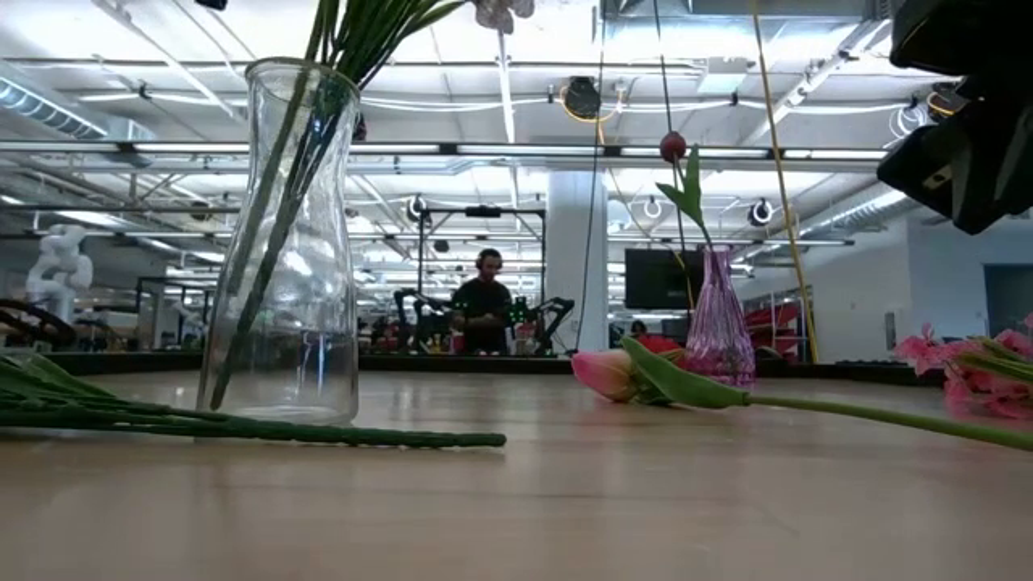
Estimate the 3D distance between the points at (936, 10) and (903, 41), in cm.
2.1
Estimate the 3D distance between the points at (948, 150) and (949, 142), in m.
0.004
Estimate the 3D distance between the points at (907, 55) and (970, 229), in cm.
11.2
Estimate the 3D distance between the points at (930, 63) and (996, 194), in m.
0.105
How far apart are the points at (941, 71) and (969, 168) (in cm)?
6.9
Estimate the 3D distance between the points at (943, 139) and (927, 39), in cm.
5.5
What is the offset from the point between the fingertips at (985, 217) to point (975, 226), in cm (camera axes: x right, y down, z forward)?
0.3, 0.4, 0.9
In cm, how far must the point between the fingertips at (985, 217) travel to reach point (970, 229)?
1.0
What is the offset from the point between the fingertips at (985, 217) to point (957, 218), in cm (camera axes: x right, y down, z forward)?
-0.3, -0.1, 1.2
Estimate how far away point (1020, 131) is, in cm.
24.5
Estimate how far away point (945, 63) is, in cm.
29.7
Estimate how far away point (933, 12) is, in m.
0.270
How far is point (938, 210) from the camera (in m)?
0.349
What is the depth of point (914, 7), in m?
0.287
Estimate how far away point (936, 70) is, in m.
0.302
